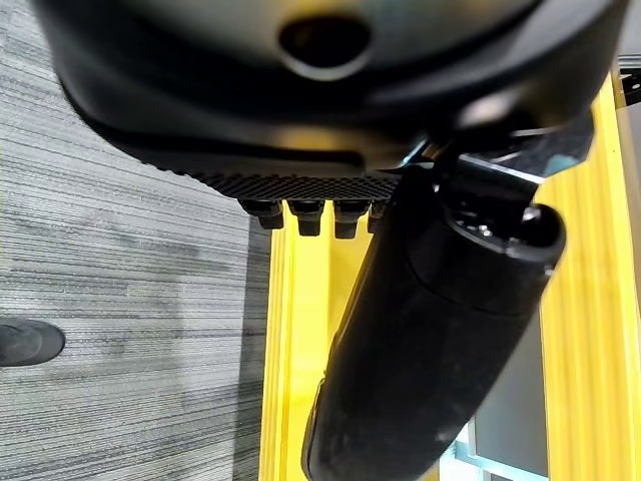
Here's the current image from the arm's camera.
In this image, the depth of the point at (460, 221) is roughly 6 cm.
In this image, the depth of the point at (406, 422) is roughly 8 cm.
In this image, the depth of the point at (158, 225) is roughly 56 cm.
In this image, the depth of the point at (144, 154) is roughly 6 cm.
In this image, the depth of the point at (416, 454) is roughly 8 cm.
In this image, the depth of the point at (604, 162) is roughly 23 cm.
